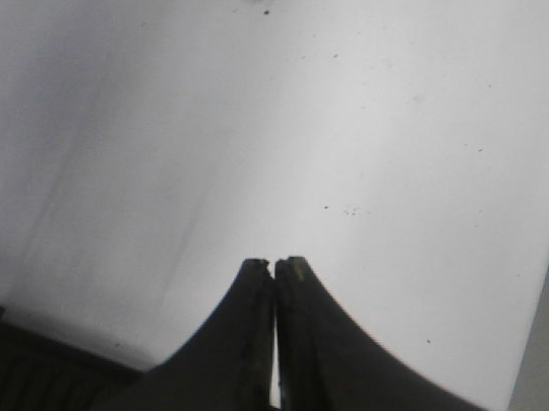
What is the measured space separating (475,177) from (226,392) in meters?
0.275

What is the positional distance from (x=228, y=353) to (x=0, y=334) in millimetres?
215

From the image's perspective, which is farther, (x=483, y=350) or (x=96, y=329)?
(x=483, y=350)

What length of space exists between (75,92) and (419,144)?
0.203m

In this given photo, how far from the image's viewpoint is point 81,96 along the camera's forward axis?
279 mm

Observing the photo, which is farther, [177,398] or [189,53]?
[189,53]

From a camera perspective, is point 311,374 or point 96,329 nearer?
point 311,374

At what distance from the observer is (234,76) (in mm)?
290

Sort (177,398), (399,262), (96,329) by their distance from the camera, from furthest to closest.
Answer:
1. (399,262)
2. (96,329)
3. (177,398)

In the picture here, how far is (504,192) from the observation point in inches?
12.08

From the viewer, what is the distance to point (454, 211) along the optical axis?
0.992ft

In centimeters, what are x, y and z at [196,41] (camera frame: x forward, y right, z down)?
(28.9, -4.6, -9.7)

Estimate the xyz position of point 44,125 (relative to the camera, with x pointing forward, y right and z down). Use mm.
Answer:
(276, -128, -45)

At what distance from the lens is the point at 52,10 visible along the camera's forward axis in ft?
0.916

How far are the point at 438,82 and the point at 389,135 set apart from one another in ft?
0.152

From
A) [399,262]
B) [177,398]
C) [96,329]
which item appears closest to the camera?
[177,398]

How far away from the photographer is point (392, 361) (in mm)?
77

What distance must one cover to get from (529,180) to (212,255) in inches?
7.80

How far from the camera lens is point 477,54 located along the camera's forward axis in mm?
310

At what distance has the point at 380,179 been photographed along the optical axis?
298 mm

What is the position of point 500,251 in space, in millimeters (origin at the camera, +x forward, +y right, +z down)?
(304, 136, 27)

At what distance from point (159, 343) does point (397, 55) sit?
219 millimetres

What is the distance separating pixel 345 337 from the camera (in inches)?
3.31
